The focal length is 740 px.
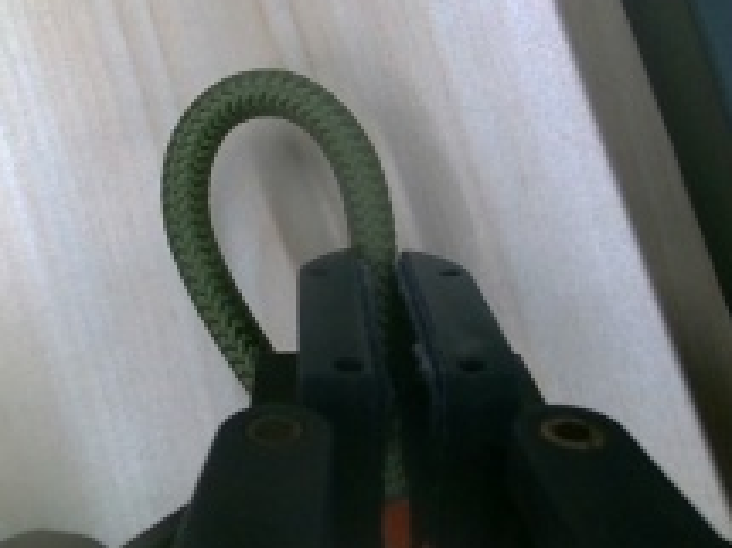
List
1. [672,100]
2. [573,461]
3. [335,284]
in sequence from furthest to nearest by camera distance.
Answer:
1. [672,100]
2. [335,284]
3. [573,461]

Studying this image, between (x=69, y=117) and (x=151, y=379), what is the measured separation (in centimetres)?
4.9

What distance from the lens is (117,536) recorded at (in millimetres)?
134

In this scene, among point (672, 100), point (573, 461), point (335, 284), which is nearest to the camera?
point (573, 461)

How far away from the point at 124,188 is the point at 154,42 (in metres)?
0.026

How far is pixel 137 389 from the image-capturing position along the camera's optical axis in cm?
13.1

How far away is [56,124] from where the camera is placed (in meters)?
0.130

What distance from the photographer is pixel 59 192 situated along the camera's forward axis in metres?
0.130

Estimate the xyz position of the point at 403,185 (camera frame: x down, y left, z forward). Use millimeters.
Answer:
(-15, -6, 125)

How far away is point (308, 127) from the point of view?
9.1 centimetres

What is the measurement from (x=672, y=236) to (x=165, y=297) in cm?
8.5

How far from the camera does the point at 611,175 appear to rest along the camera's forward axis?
12.1 centimetres

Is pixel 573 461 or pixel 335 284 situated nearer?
pixel 573 461

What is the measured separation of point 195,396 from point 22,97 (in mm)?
63

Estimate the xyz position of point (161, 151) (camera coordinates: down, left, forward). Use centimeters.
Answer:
(-2.2, 3.6, 12.8)

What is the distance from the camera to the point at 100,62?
0.128 meters

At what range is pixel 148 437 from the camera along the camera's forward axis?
0.433ft

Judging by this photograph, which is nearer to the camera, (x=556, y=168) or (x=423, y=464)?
(x=423, y=464)

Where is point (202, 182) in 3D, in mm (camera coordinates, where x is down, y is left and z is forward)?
(-12, 21, 94)

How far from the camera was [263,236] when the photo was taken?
12.8 centimetres

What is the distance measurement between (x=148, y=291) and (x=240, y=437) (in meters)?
0.069

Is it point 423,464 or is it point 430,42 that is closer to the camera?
point 423,464

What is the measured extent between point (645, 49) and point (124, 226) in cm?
9.2
